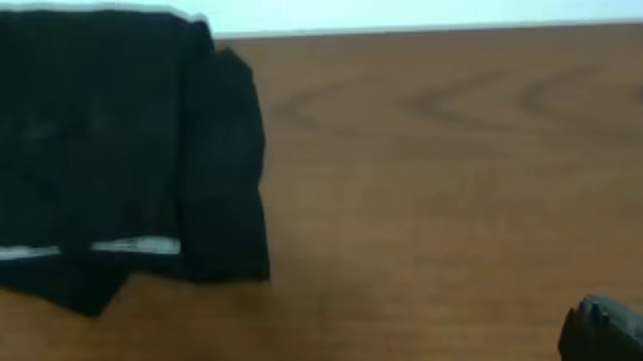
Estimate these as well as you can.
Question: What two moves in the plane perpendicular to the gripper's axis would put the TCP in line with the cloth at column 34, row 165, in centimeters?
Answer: Left: 15.5 cm, down: 15.6 cm.

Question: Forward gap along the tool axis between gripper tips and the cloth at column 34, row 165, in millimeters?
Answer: 301 mm.

